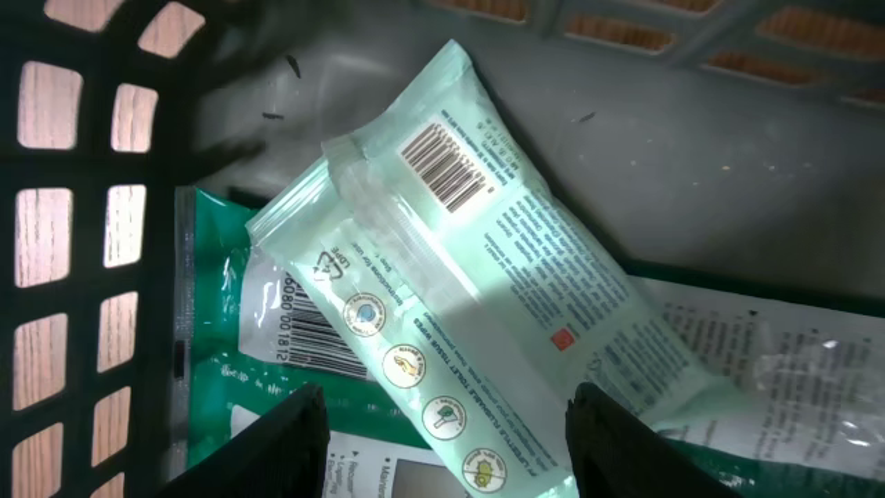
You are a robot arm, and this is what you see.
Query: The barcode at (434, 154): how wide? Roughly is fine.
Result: 14 millimeters
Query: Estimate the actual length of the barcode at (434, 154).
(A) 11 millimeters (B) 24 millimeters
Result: B
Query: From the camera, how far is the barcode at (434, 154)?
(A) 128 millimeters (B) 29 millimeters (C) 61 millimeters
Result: A
